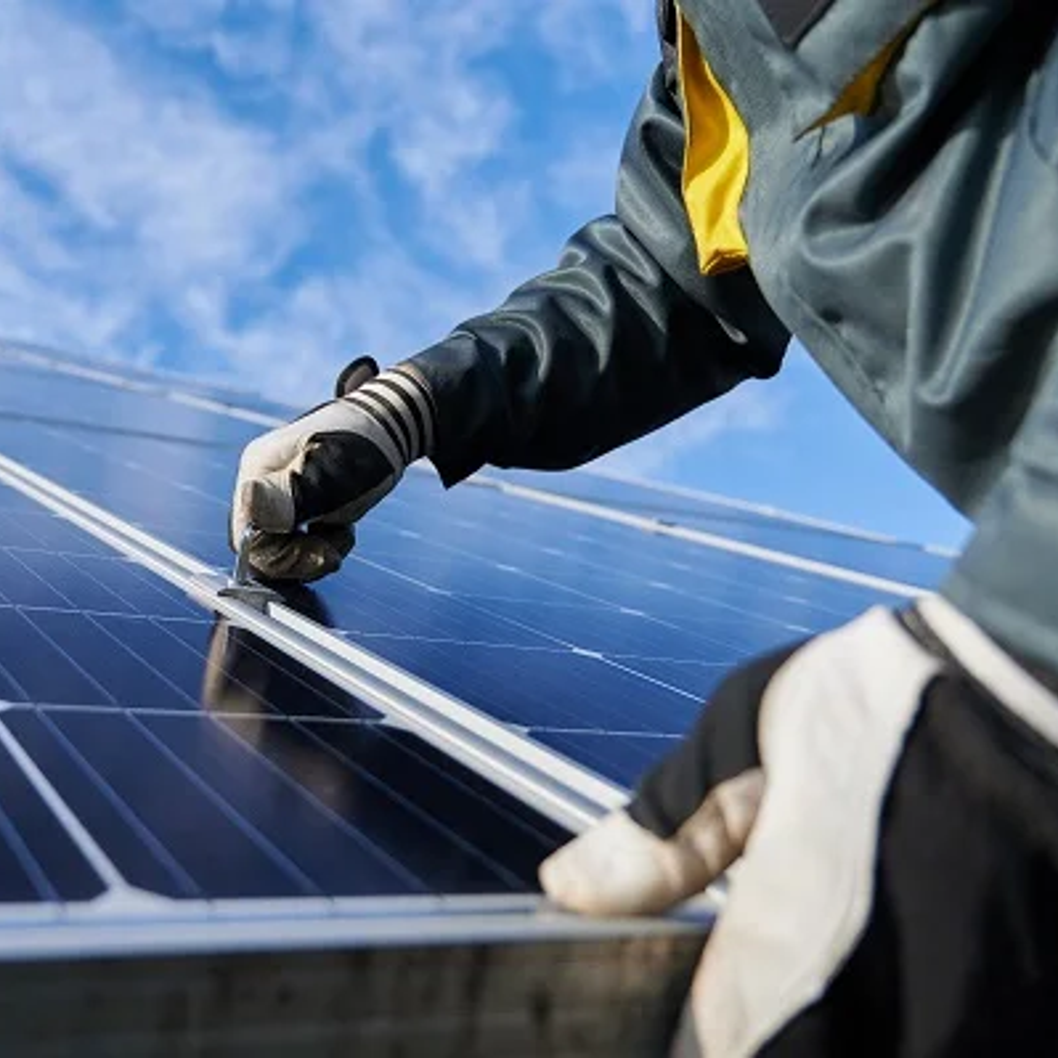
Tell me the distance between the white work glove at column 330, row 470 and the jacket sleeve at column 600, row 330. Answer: 0.2 metres
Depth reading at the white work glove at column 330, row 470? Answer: 1.2 metres
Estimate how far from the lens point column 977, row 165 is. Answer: 0.8 metres
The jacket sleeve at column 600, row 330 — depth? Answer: 1.2 metres
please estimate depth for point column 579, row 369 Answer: 1.2 metres
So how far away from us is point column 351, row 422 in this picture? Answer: 1.2 metres
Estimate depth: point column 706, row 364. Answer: 1.3 metres
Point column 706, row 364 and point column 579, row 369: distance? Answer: 0.1 metres
